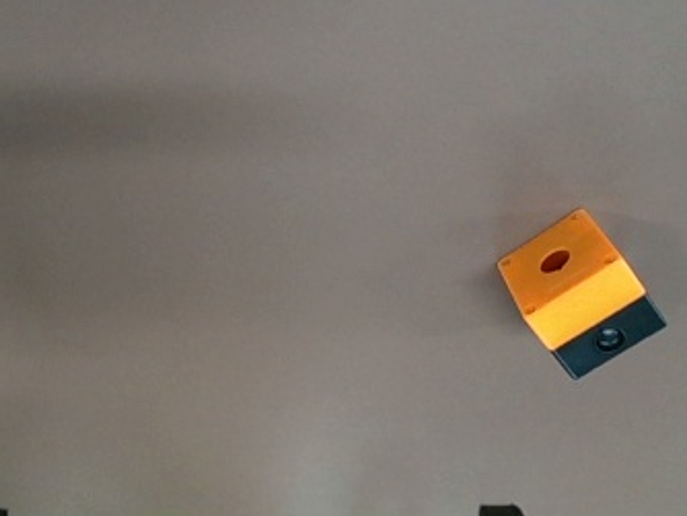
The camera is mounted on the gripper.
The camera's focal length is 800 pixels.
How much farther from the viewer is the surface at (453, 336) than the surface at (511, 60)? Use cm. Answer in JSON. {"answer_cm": 9.9}
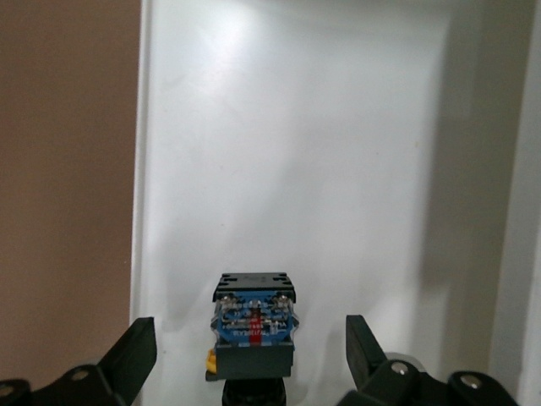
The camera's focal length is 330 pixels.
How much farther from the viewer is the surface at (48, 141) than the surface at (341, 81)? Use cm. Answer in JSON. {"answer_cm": 6.5}
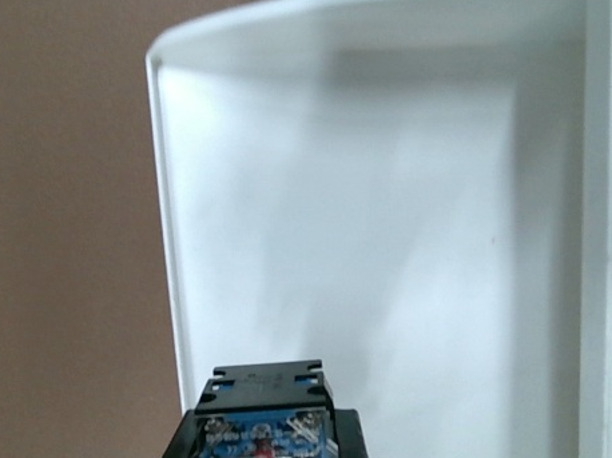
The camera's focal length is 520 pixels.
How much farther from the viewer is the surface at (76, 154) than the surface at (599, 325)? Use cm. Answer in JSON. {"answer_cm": 12.7}
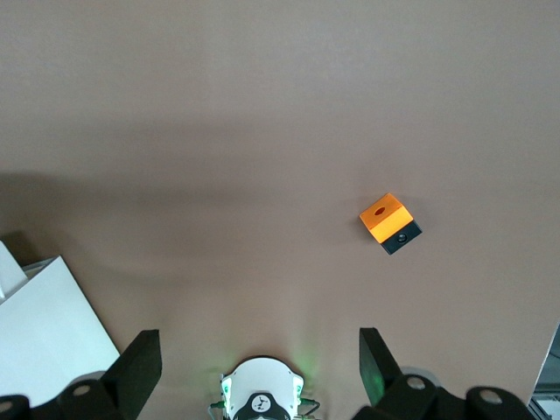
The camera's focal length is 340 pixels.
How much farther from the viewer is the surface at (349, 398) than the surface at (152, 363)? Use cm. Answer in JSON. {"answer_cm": 68.3}
